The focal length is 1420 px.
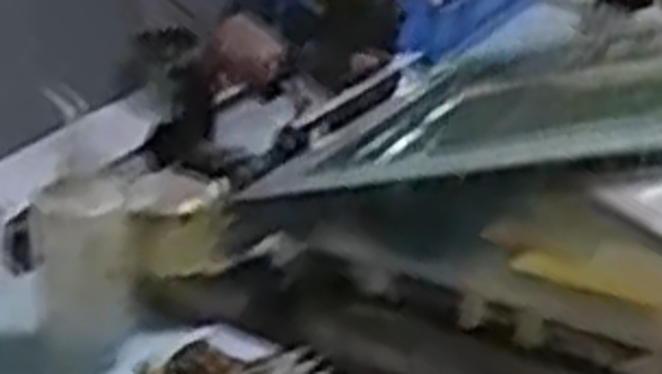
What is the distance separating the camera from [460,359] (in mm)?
1161

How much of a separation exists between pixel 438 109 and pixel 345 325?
244mm

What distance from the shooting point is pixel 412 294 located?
113.8 cm

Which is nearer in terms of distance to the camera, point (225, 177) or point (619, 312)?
point (619, 312)

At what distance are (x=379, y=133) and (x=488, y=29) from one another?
28.27 inches

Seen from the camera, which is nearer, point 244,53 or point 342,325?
point 342,325

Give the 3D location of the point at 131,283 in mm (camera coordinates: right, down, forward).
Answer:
(-163, 79, 1150)

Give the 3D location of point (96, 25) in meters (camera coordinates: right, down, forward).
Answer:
(-0.335, -0.233, 2.019)

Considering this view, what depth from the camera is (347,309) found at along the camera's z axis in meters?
1.207

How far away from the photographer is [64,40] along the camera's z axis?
1.984 meters

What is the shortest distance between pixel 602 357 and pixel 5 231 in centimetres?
52.9

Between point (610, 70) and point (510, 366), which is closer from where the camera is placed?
point (510, 366)

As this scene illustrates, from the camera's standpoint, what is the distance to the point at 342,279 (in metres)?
1.183

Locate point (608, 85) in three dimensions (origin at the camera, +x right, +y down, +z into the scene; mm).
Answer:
(252, -92, 1323)

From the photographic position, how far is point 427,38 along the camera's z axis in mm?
1778

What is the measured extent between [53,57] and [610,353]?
1.144m

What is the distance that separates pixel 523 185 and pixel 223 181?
25.4 centimetres

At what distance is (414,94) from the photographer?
4.376ft

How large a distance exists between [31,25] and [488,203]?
0.903 m

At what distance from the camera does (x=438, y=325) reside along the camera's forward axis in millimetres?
1153

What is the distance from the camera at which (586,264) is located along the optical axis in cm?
114.8
